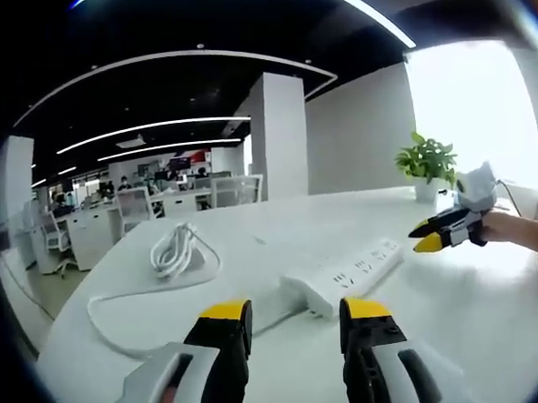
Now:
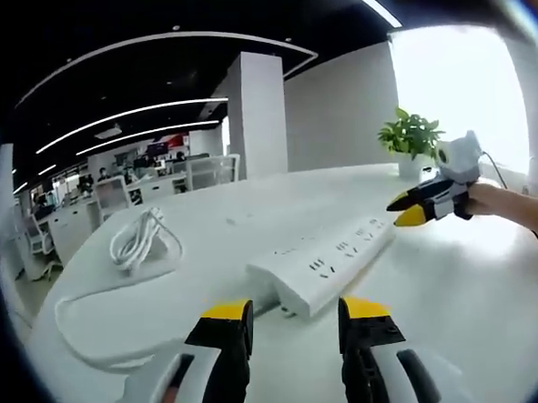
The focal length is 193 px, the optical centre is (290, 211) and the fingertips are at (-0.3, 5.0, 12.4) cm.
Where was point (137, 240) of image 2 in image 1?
[176, 251]
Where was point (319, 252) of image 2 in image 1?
[342, 268]
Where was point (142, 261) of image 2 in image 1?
[182, 270]
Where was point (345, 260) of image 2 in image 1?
[362, 275]
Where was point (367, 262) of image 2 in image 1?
[380, 277]
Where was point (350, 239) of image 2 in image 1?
[367, 258]
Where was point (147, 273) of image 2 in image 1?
[186, 281]
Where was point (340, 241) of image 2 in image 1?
[358, 260]
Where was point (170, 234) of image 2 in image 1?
[208, 247]
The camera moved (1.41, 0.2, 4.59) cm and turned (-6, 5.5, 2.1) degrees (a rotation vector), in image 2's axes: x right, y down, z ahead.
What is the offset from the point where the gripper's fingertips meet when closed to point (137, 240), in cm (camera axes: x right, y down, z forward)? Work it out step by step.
Match in image 1: (176, 251)
Lens distortion: too large to triangulate
Depth by eye: about 22.2 cm
Right of the camera: about -23.2 cm
Down from the camera: about 4.4 cm
From the fingertips = (right, down, depth) - fingertips = (-23.2, 4.4, 22.2) - (-0.3, 5.0, 12.4) = (-22.9, -0.6, 9.8) cm
Would the fingertips close on that exact spot? no
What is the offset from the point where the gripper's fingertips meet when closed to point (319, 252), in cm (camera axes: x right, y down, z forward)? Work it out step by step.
Match in image 1: (342, 268)
Lens distortion: small
Corrected for the turn = (342, 268) rotated by (6, -5.5, -2.1) degrees = (323, 244)
Disparity in y = 244 - 252 = -8 px, too small to triangulate
Depth by eye: about 18.6 cm
Right of the camera = (x - centre x) * depth / focal length = (319 - 290) * 18.6 / 193 = 2.8 cm
Down from the camera = (y - centre y) * depth / focal length = (252 - 211) * 18.6 / 193 = 4.0 cm
From the fingertips = (right, down, depth) - fingertips = (2.8, 4.0, 18.6) - (-0.3, 5.0, 12.4) = (3.1, -1.0, 6.2) cm
Would the fingertips close on that exact spot? no
